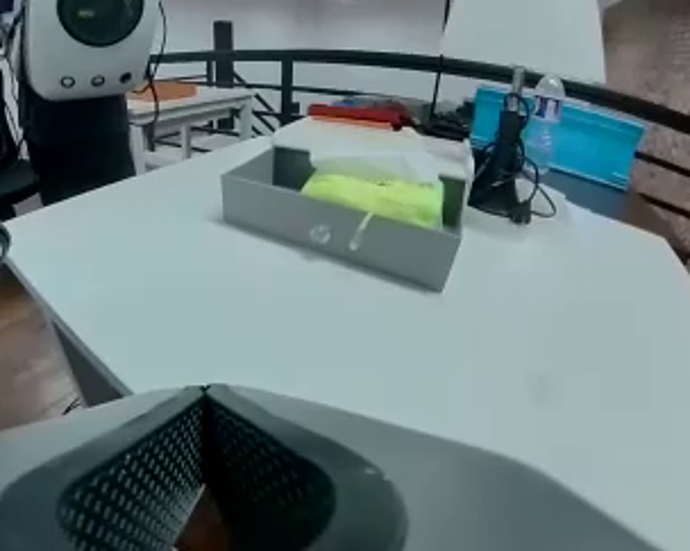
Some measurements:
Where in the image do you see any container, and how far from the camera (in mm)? 337,232, 320 millimetres
